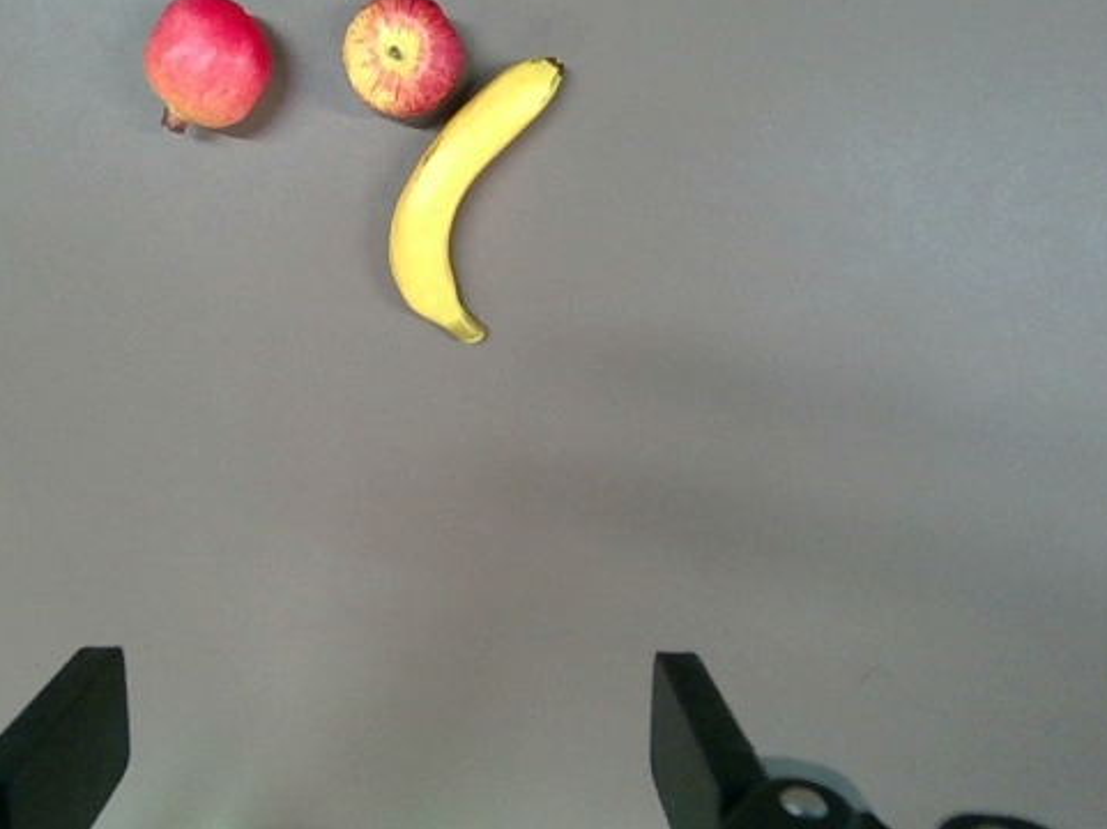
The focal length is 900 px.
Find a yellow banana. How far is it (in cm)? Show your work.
Position in the image: (431, 203)
Endpoints: (426, 318), (499, 74)
Apparent size = sqrt((499 - 426)^2 + (318 - 74)^2) = 255 px
Physical size: about 16.4 cm
Depth = focal length * physical size / apparent size = 900 * 16.4 / 255 = 57.9 cm
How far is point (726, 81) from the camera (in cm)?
58.6
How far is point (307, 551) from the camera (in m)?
0.657
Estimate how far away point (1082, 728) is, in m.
0.659
